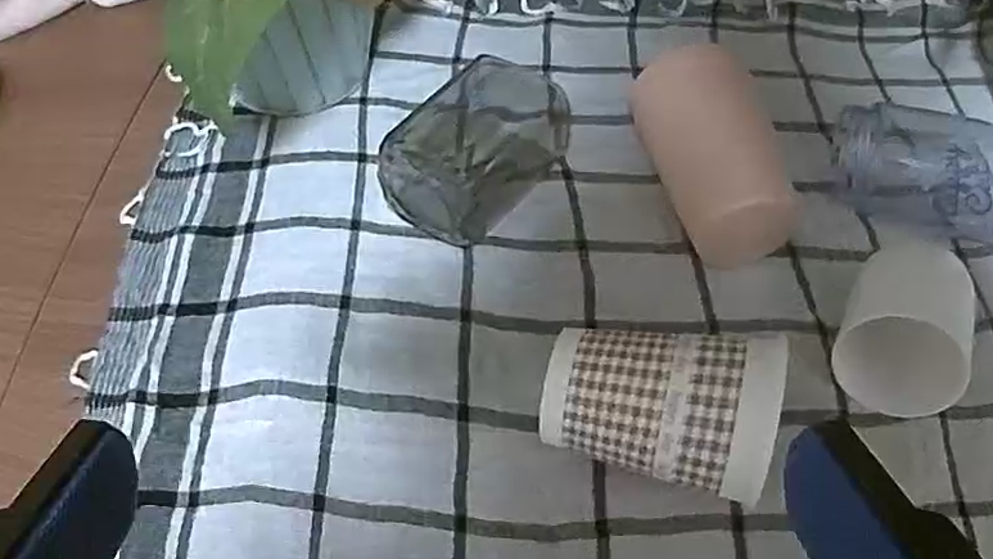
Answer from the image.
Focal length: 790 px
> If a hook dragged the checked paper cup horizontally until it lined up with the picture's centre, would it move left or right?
Left.
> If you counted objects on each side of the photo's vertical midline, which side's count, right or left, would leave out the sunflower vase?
Right.
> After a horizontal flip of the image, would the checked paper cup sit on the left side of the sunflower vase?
Yes.
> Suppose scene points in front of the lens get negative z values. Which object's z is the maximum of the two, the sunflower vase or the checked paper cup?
The checked paper cup.
